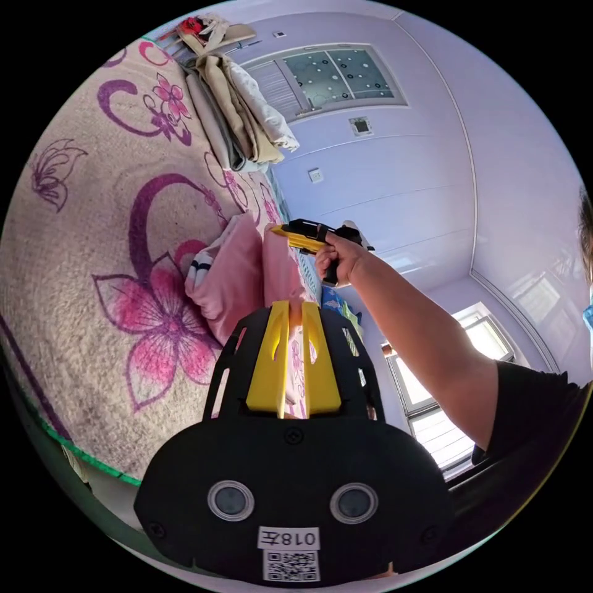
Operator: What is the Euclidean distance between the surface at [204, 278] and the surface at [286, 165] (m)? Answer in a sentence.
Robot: The vector from the surface at [204, 278] to the surface at [286, 165] has a length of 1.587 m.
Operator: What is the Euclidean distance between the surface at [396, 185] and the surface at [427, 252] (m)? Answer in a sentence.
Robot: The vector from the surface at [396, 185] to the surface at [427, 252] has a length of 0.891 m.
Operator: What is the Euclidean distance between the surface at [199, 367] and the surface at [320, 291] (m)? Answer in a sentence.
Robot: The vector from the surface at [199, 367] to the surface at [320, 291] has a length of 1.748 m.
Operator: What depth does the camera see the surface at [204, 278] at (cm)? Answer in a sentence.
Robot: The camera is separated from the surface at [204, 278] by 14.7 cm.
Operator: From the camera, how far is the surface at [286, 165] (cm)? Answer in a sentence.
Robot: The surface at [286, 165] has a depth from the camera of 123.1 cm.
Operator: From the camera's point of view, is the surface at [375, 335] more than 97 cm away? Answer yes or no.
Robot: Yes.
